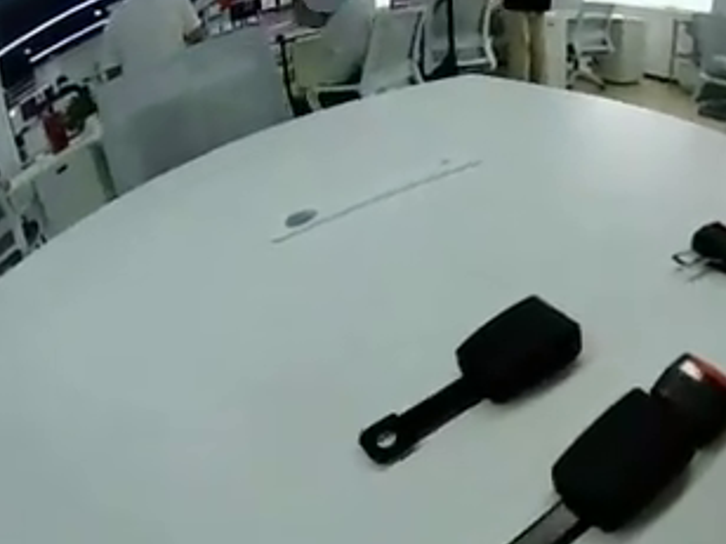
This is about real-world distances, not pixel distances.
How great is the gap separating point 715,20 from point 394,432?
126.93 inches

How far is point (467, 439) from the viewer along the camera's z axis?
281 millimetres

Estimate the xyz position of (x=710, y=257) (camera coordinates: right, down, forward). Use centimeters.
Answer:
(30.0, -2.3, 36.5)

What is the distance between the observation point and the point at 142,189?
0.891 m

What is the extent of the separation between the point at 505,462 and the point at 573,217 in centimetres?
30.0

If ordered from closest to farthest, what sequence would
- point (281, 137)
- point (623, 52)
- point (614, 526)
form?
point (614, 526)
point (281, 137)
point (623, 52)

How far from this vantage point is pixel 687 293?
13.52 inches

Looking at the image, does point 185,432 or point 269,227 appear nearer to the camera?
point 185,432

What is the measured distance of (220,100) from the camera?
1.140m

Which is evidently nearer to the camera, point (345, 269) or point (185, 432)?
point (185, 432)

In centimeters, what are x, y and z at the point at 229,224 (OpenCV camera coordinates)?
(-17.2, -6.3, 62.6)

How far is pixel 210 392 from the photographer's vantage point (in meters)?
0.374

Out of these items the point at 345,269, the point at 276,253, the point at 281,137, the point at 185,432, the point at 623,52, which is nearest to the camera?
the point at 185,432

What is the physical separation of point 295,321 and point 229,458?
136 millimetres

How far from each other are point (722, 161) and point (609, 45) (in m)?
4.058

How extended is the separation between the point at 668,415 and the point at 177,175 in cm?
89.0

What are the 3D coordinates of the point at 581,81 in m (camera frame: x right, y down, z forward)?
(1.723, -1.722, 3.833)

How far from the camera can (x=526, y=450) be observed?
26.2 cm

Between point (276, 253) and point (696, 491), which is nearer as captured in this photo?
point (696, 491)

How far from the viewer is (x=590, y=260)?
0.405 m

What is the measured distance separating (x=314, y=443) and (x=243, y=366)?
0.357ft

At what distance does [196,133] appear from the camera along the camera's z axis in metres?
1.129

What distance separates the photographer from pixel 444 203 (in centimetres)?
54.4
